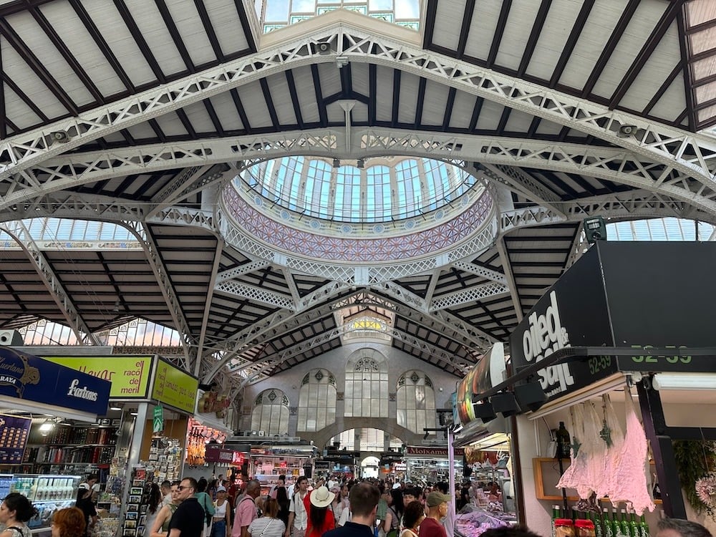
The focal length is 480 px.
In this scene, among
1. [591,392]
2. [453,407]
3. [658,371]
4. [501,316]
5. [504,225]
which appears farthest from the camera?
[501,316]

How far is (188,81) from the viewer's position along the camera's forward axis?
34.2 ft

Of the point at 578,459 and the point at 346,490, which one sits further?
the point at 346,490

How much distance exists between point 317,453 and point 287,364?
1349cm

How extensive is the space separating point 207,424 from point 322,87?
42.1 ft

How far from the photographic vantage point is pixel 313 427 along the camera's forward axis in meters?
37.0

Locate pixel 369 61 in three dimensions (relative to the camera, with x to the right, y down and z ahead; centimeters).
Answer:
(25, -471, 1085)

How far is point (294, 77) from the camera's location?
39.9ft

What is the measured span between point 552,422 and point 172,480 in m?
9.17

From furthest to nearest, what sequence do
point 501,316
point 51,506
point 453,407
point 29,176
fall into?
1. point 501,316
2. point 453,407
3. point 29,176
4. point 51,506

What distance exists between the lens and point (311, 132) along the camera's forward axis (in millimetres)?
13469

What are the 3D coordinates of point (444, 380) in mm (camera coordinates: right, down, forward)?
(6840, 8883, 37750)

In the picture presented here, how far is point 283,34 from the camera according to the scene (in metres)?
10.8

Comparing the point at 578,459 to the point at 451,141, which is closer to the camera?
the point at 578,459

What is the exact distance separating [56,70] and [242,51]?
372cm

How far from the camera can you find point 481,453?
12680mm

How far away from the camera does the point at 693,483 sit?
4.54m

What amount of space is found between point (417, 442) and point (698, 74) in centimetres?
3229

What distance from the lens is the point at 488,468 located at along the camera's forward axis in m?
12.5

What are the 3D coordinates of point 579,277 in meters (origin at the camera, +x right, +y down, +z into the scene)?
(2.00, 0.08, 4.30)

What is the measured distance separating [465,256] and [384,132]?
9.25 metres

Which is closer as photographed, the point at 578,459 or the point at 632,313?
the point at 632,313

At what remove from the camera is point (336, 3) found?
11.7 meters
